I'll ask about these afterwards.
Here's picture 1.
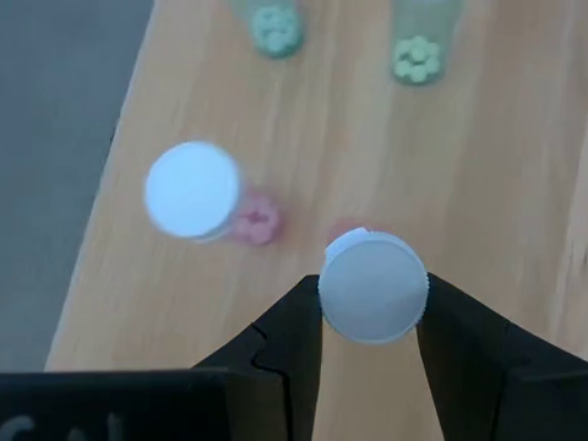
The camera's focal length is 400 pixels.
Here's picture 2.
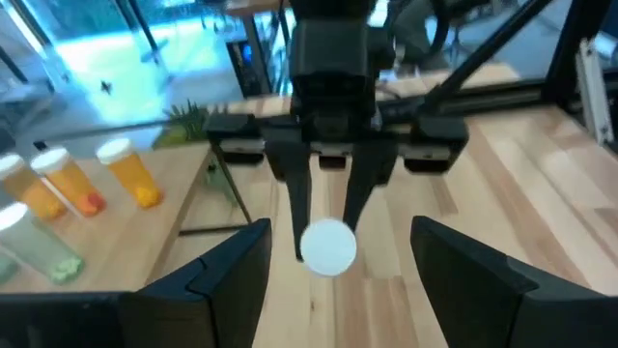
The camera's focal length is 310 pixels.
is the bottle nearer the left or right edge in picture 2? left
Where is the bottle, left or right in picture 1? right
